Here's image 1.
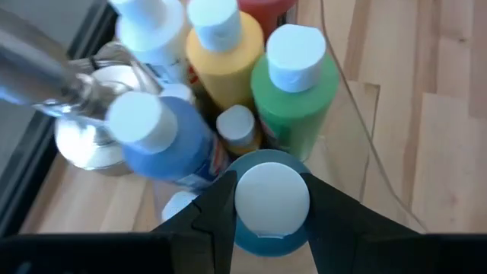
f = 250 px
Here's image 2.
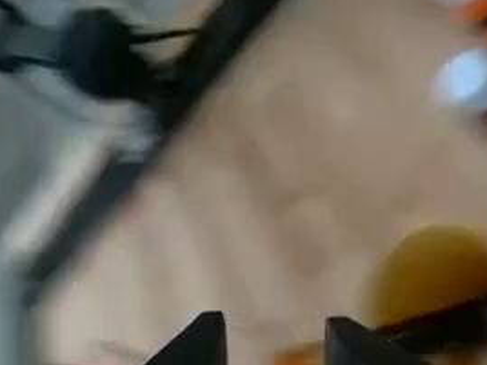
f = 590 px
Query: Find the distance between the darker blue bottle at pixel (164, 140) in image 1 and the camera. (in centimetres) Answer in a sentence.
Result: The z-distance from the camera to the darker blue bottle at pixel (164, 140) in image 1 is 12.3 cm.
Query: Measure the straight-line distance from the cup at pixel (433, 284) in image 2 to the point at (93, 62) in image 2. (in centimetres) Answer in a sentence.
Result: The point at (93, 62) in image 2 lies at a distance from the cup at pixel (433, 284) in image 2 of about 40.9 cm.
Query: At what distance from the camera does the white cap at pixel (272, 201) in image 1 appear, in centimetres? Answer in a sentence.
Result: The estimated depth of the white cap at pixel (272, 201) in image 1 from the camera is 8.9 cm.
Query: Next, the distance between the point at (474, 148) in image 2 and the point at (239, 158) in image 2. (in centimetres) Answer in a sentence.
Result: The distance from the point at (474, 148) in image 2 to the point at (239, 158) in image 2 is 24.2 cm.
